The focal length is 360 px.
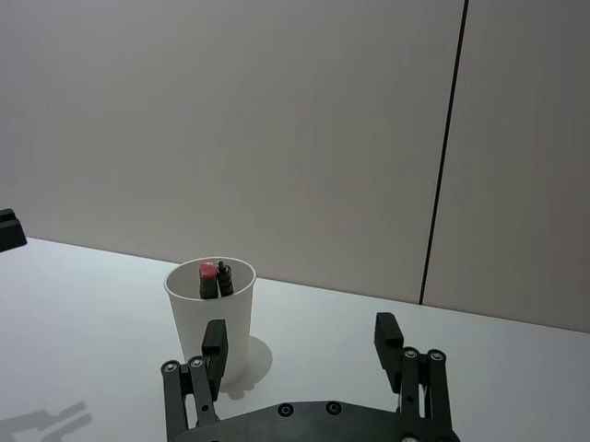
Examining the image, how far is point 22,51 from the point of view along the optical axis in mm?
576

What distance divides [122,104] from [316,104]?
0.307m

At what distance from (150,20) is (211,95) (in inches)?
5.15

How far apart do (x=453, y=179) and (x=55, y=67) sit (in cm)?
61.7

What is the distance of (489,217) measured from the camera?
0.454 metres

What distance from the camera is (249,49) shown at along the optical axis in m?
0.472

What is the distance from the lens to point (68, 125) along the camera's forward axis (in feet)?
1.964

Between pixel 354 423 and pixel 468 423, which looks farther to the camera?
pixel 468 423

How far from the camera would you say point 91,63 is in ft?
1.796

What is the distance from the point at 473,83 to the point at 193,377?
0.426 m

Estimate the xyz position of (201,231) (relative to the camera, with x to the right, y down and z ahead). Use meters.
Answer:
(-0.150, 0.016, 0.592)

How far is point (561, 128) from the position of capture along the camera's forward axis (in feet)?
1.310

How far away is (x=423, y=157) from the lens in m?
0.453

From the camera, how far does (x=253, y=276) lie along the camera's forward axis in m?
0.351

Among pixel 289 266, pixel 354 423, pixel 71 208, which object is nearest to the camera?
pixel 354 423

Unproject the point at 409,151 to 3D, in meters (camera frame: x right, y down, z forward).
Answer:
(0.146, -0.088, 0.456)

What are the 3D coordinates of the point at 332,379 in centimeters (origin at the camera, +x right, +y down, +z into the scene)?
(4.1, 16.8, 38.4)

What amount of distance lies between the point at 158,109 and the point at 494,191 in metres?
0.478

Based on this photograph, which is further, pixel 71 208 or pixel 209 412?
pixel 71 208

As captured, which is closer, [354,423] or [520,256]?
[354,423]

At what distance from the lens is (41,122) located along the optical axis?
2.013ft

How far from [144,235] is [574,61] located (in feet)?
2.091

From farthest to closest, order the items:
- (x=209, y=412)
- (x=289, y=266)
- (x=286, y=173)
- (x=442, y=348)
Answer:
(x=289, y=266) → (x=286, y=173) → (x=442, y=348) → (x=209, y=412)
